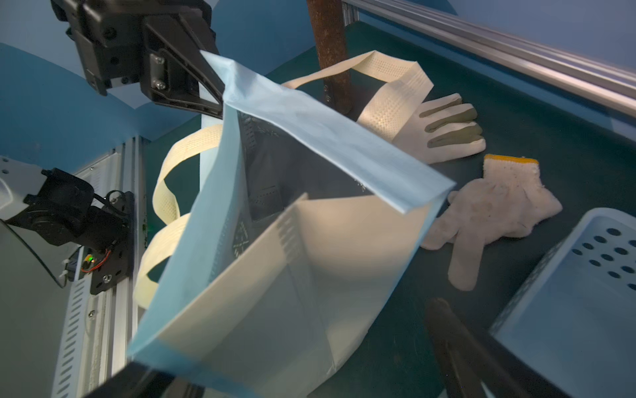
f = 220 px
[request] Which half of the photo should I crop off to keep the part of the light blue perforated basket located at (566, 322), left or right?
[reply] Left.
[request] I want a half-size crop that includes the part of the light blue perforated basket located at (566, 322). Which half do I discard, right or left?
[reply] Left.
